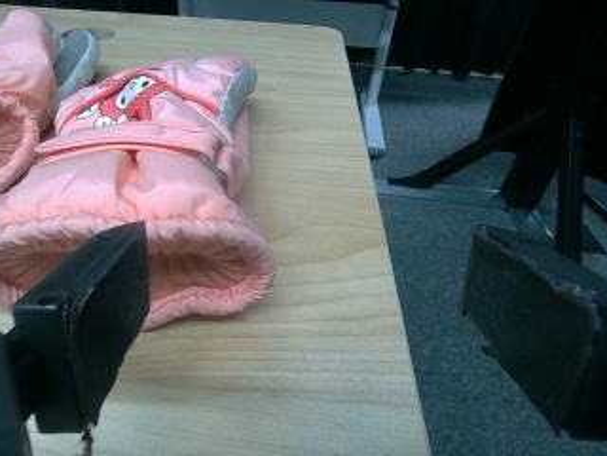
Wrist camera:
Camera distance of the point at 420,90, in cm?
Approximately 189.5 cm
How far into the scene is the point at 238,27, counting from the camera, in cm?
Approximately 42.9 cm
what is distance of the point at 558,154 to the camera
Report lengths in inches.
Approximately 45.0 in
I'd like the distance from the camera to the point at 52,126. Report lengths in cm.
Approximately 21.4 cm
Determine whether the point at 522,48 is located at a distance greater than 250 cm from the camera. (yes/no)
No
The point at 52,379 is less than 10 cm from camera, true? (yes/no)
Yes
